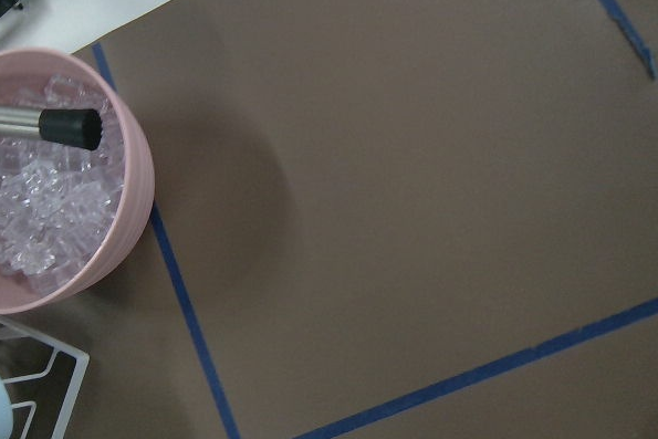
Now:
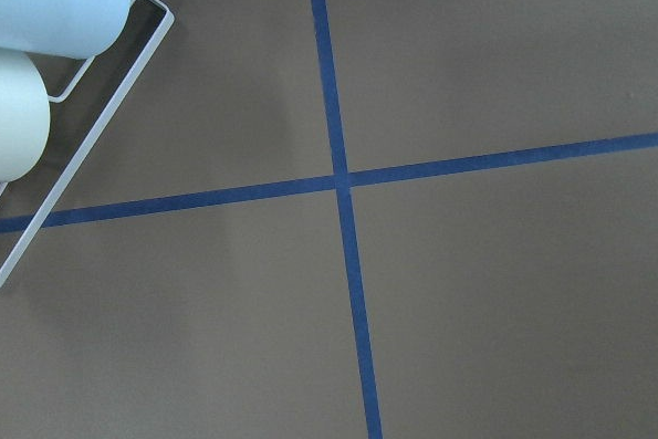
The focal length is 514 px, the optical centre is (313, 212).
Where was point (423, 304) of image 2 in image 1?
out of view
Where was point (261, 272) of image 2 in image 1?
out of view
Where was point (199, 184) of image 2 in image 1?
out of view
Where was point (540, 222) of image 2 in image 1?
out of view
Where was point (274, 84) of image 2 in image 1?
[172, 392]
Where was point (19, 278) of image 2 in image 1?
out of view
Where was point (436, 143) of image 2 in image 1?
[315, 410]
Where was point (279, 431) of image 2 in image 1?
out of view
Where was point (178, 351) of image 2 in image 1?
out of view
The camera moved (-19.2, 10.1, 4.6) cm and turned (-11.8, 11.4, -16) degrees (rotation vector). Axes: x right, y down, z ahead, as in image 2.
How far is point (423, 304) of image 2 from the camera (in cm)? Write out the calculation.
Match in image 1: out of view, so can't triangulate
Estimated depth ≈ 35.9 cm
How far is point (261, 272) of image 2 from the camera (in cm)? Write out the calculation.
Match in image 1: out of view, so can't triangulate
Estimated depth ≈ 35.7 cm
